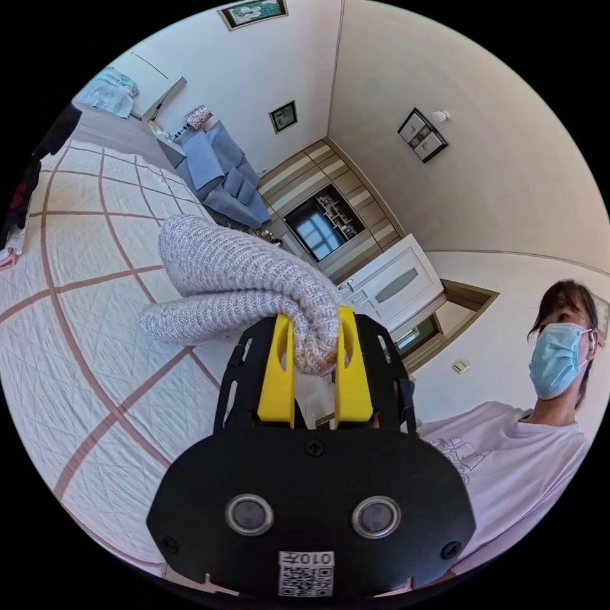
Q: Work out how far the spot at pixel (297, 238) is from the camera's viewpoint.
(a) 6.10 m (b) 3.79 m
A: (b) 3.79 m
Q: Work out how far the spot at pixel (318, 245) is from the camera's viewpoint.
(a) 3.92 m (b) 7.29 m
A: (a) 3.92 m
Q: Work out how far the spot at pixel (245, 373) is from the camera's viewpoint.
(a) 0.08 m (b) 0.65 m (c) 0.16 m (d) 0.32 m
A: (a) 0.08 m
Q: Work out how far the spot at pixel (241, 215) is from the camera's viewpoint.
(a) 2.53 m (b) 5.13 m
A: (a) 2.53 m
